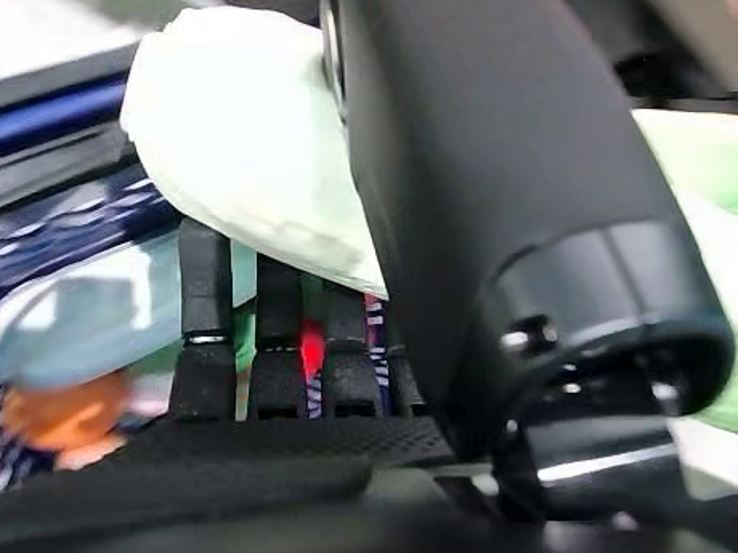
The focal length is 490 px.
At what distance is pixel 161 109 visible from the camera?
0.423 feet

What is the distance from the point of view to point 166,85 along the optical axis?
131 millimetres

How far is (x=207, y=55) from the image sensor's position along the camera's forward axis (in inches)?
5.26

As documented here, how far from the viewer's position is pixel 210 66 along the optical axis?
0.132 m

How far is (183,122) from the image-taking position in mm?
127

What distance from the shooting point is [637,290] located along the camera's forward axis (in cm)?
5.0

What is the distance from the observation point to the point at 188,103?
0.128 metres

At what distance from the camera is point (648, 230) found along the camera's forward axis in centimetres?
5.3

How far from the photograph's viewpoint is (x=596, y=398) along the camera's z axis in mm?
57
